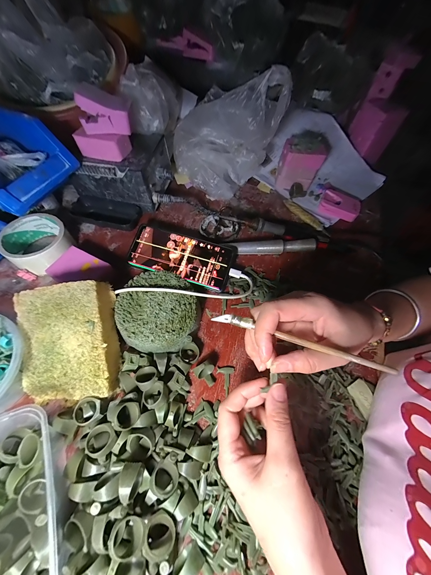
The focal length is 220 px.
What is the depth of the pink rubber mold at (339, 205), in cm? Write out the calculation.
Edge pixels: (320, 199), (359, 212)
Actual size ≈ 8.1 cm
Size in the image = √((359 − 320)² + (212 − 199)²) = 41 px
Distance = focal length × actual size / size in the image = 220 × 8.1 / 41 = 43.5 cm
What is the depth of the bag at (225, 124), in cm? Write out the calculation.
Edge pixels: (290, 72), (188, 179)
Actual size ≈ 24.9 cm
Size in the image = √((290 − 188)² + (179 − 72)²) = 148 px
Distance = focal length × actual size / size in the image = 220 × 24.9 / 148 = 37.0 cm
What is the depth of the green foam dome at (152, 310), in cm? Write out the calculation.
Edge pixels: (114, 312), (201, 312)
Actual size ≈ 11.5 cm
Size in the image = 201 − 114 = 87 px
Distance = focal length × actual size / size in the image = 220 × 11.5 / 87 = 29.1 cm
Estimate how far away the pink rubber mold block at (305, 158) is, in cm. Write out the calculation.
Edge pixels: (308, 130), (289, 191)
Actual size ≈ 12.3 cm
Size in the image = √((308 − 289)² + (191 − 130)²) = 64 px
Distance = focal length × actual size / size in the image = 220 × 12.3 / 64 = 42.3 cm
